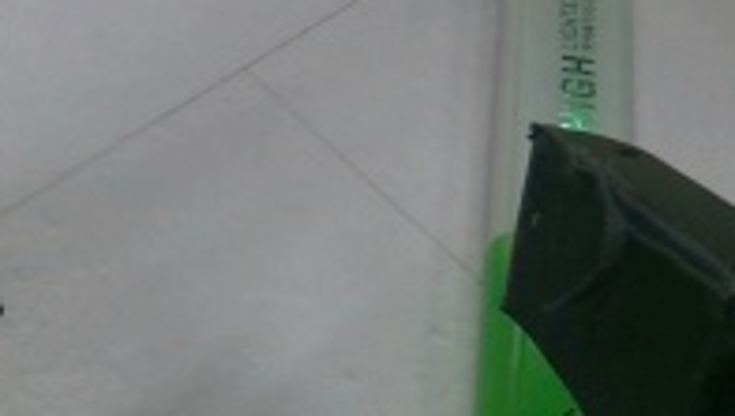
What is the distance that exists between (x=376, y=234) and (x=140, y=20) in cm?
7.7

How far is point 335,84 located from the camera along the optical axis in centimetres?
17.9

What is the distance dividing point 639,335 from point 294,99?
0.103 metres

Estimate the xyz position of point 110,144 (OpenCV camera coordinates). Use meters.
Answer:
(-0.053, -0.013, 0.163)

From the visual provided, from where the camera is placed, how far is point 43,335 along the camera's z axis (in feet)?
0.451

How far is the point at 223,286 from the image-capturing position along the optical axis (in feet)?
0.486

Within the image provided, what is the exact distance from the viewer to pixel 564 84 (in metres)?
0.166

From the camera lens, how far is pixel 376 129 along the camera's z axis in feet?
0.568

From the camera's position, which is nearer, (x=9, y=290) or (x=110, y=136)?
(x=9, y=290)

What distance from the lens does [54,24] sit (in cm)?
18.1

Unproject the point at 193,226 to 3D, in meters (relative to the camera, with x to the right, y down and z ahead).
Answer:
(-0.034, 0.004, 0.154)

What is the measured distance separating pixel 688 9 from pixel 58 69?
14.1 cm

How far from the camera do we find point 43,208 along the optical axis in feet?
0.501

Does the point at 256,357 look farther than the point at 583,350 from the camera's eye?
Yes

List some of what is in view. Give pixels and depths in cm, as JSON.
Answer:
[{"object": "table", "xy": [155, 31], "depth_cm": 18.3}]

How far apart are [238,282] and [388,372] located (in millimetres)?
31

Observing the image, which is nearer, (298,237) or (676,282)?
(676,282)

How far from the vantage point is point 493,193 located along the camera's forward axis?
165 millimetres
